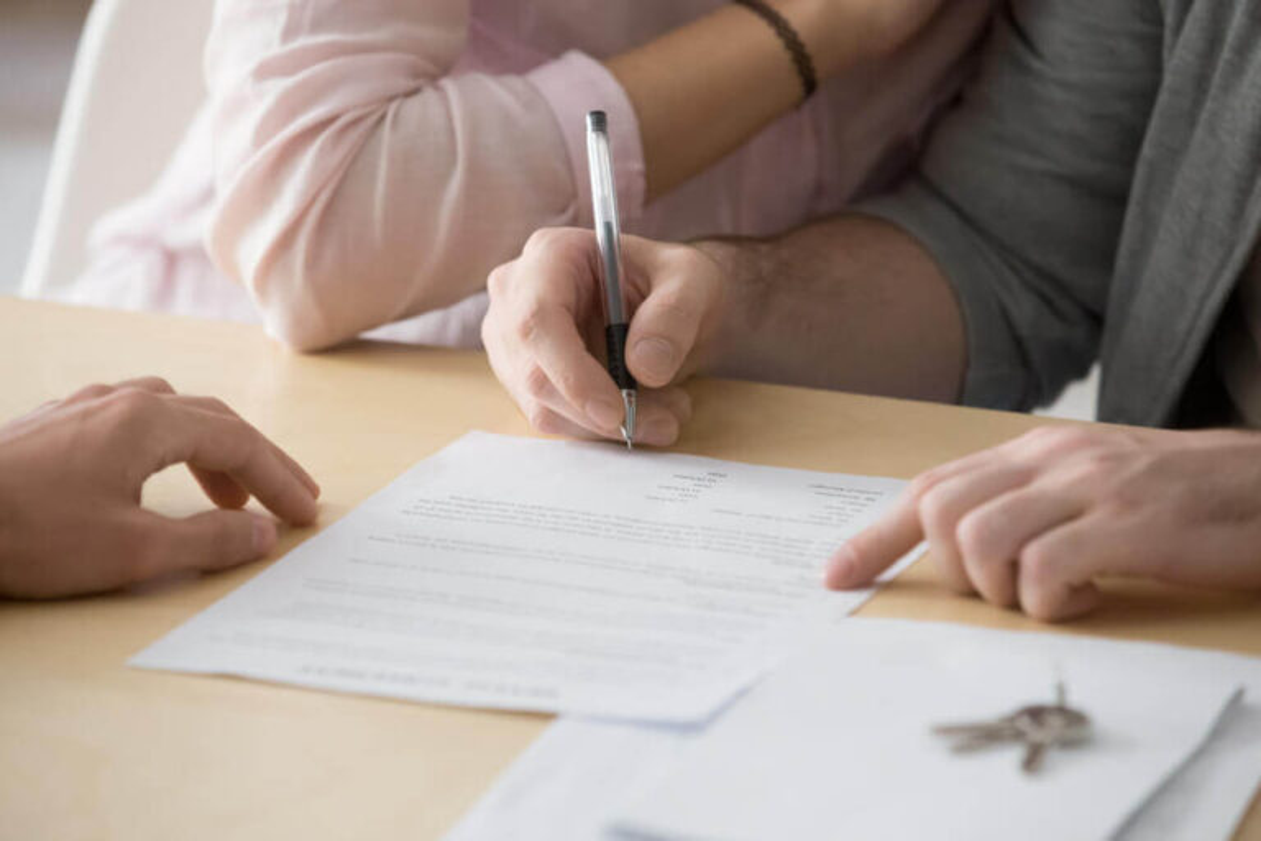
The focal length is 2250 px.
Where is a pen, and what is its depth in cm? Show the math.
Location: (609, 260)
Edges: (593, 112), (629, 447)
Apparent size = sqrt((629 - 593)**2 + (447 - 112)**2) = 337 px
True size ~ 15.0 cm
Distance from the camera = focal length * true size / apparent size = 2250 * 15.0 / 337 = 100.1 cm
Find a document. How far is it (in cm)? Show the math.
Location: (545, 585)
Edges: (138, 657), (900, 487)
Apparent size = sqrt((900 - 138)**2 + (657 - 487)**2) = 781 px
True size ~ 29.9 cm
Distance from the camera = focal length * true size / apparent size = 2250 * 29.9 / 781 = 86.1 cm
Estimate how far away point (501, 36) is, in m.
1.30
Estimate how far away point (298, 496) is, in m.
0.93
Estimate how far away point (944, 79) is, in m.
1.39
